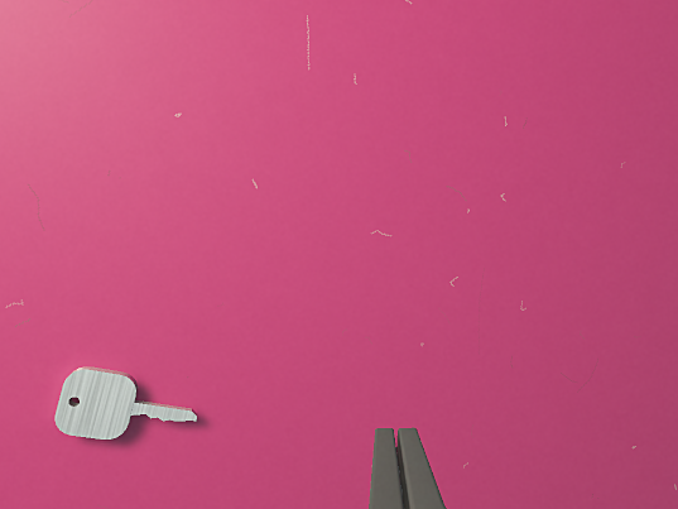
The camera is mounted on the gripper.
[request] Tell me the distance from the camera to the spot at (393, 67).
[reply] 21.2cm
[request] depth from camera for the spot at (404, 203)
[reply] 21.9cm
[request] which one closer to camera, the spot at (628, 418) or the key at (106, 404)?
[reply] the key at (106, 404)
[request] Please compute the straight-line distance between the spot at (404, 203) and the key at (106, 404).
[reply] 15.5cm
